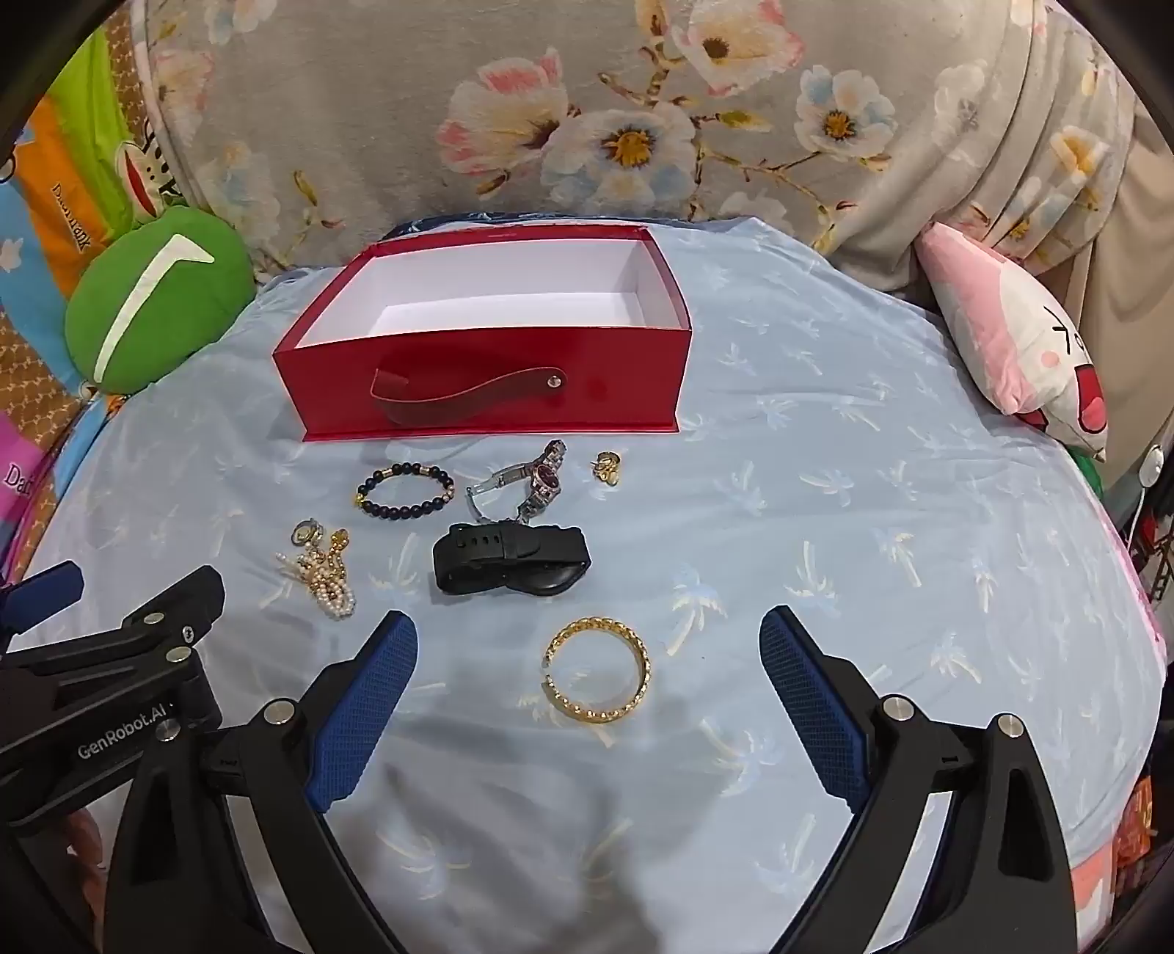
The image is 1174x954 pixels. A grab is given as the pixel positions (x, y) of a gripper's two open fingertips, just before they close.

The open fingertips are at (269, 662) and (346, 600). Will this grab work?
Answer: No

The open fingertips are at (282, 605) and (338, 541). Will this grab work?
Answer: Yes

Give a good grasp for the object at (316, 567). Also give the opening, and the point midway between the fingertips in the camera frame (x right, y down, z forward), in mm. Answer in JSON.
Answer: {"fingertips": [[296, 619], [364, 556]], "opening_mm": 63, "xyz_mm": [-166, 60, 251]}

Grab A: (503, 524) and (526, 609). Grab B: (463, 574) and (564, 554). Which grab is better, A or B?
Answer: A

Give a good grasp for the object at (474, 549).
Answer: [[526, 519], [542, 606]]

